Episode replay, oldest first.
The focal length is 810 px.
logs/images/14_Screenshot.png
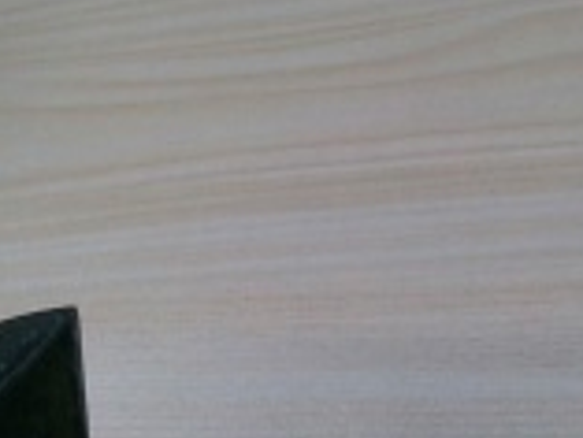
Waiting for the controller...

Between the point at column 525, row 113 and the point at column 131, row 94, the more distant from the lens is the point at column 131, row 94.
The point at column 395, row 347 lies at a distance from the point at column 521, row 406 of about 3 cm.
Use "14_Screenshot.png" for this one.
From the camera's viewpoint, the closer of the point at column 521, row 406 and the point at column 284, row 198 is the point at column 521, row 406.
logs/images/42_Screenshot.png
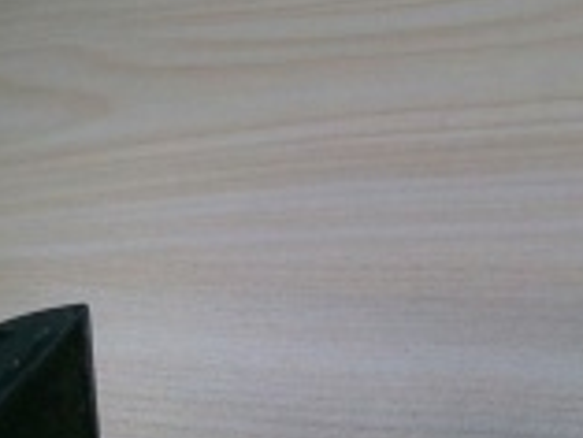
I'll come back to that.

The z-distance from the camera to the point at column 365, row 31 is 21 cm.
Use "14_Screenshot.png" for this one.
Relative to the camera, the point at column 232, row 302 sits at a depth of 17 cm.
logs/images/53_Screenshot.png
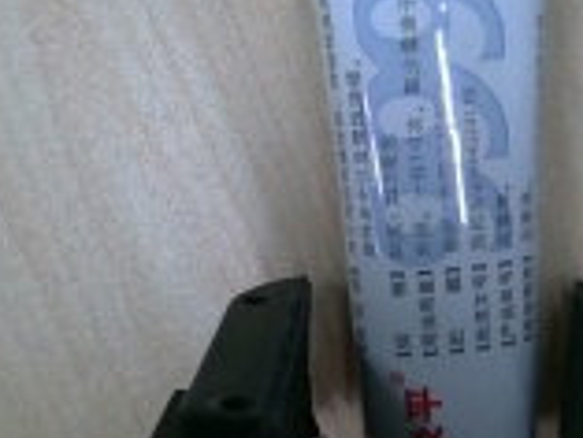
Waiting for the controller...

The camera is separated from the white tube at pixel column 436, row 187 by 8 cm.
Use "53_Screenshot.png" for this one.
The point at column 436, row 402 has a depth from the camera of 10 cm.
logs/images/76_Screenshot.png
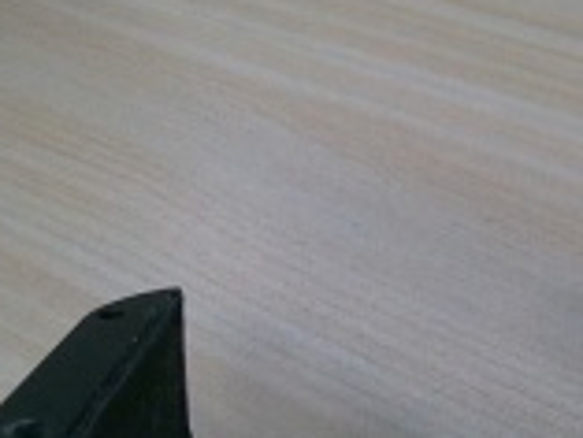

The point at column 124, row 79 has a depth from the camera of 17 cm.
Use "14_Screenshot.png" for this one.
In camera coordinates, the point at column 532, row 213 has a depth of 16 cm.
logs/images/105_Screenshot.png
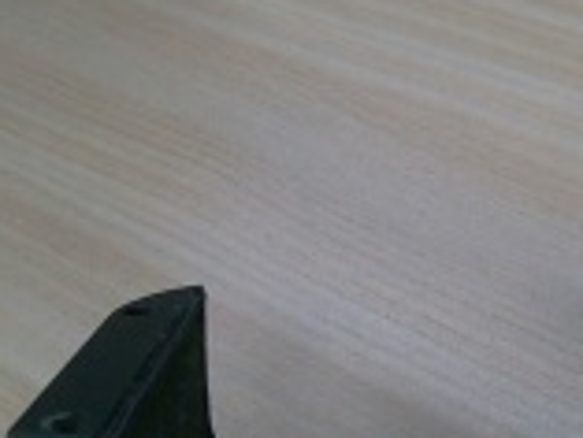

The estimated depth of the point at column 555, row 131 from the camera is 15 cm.
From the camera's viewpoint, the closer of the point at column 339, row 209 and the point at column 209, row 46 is the point at column 339, row 209.
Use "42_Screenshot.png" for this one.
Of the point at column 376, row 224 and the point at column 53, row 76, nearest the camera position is the point at column 376, row 224.
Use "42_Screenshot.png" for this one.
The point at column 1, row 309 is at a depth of 20 cm.
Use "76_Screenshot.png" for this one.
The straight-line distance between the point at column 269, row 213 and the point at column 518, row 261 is 5 cm.
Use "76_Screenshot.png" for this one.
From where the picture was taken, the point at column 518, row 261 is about 14 cm away.
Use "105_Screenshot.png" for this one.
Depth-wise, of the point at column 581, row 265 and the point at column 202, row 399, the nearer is the point at column 202, row 399.
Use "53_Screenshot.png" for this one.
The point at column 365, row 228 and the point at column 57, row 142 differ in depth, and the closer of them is the point at column 365, row 228.
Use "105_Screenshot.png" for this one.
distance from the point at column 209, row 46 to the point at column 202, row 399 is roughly 10 cm
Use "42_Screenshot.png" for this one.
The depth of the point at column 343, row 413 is 15 cm.
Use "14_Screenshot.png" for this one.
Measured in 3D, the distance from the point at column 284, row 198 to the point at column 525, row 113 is 6 cm.
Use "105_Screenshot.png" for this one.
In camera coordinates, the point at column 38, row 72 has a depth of 18 cm.
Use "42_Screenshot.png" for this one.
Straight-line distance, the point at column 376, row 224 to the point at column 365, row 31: 6 cm.
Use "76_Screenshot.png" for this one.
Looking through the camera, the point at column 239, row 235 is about 15 cm away.
